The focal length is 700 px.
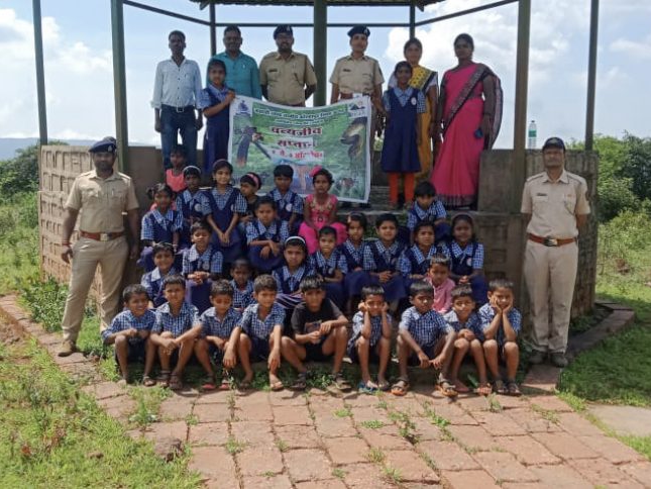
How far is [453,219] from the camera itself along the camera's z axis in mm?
5613

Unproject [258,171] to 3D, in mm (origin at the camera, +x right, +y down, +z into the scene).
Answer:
(-640, -701, 6672)

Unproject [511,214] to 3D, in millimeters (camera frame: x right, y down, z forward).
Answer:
(1609, -259, 6107)

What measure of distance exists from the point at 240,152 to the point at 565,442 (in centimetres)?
397

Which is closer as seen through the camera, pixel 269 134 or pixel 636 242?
pixel 269 134

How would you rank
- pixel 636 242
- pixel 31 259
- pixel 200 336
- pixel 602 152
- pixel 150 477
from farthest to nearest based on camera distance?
pixel 602 152
pixel 636 242
pixel 31 259
pixel 200 336
pixel 150 477

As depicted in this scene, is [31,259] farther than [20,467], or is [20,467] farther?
[31,259]

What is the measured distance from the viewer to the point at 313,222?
18.9 ft

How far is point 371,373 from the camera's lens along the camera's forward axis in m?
5.11

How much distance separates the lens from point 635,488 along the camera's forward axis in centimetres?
347

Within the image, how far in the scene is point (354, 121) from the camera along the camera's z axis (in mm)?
6679

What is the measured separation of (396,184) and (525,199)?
4.74ft

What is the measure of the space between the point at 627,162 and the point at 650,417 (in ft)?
75.9

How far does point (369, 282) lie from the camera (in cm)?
536

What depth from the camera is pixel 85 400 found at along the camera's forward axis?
14.7 feet

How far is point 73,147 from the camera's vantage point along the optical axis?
7.10 m

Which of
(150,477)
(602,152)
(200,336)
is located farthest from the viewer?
(602,152)

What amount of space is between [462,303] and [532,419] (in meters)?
0.94

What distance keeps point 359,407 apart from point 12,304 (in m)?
4.71

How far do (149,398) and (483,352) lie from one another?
232 cm

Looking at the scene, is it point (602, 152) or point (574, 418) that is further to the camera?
point (602, 152)

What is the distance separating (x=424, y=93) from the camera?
6.55 m

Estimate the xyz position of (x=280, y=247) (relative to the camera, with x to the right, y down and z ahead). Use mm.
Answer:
(-361, 20, 5519)
